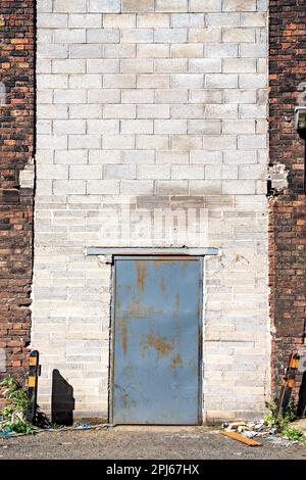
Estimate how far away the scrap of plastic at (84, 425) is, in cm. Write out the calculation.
Edges: (75, 425), (92, 427)
True size ~ 21.7 cm
Size in pixels = sqrt((92 - 75)**2 + (427 - 425)**2) = 17 px
Focal length ~ 760 px
Depth = focal length * true size / size in pixels = 760 * 21.7 / 17 = 970.1 cm
